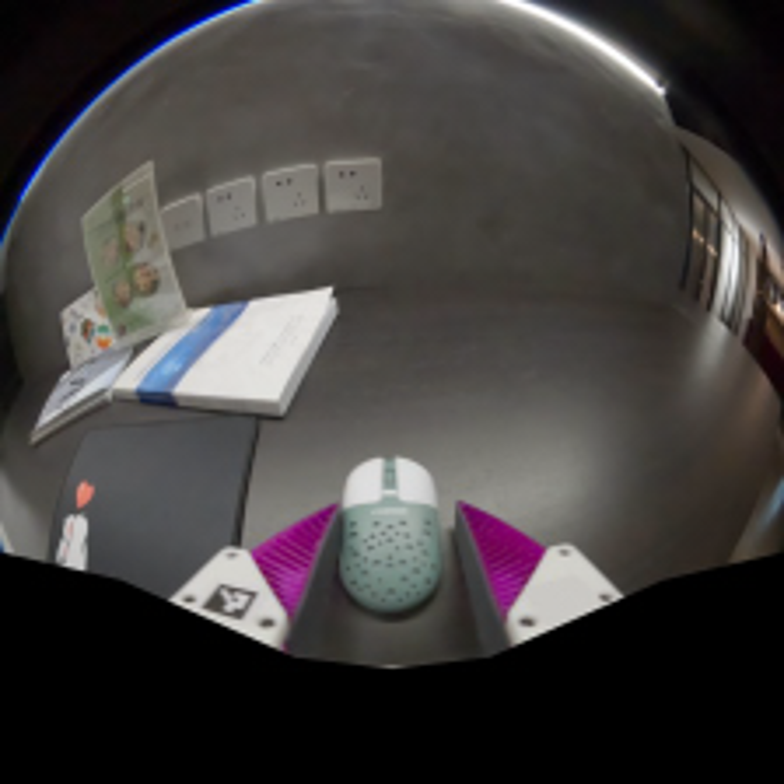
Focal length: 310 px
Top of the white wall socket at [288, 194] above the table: 22.8 cm
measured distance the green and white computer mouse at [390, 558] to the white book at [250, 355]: 26.6 cm
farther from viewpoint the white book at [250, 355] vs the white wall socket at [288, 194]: the white wall socket
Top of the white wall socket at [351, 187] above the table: 22.7 cm
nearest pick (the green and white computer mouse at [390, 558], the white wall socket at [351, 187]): the green and white computer mouse
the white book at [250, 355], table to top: 3.8 cm
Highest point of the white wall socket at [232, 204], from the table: 22.8 cm
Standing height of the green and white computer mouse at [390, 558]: 3.2 cm
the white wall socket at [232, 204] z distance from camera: 37.4 cm
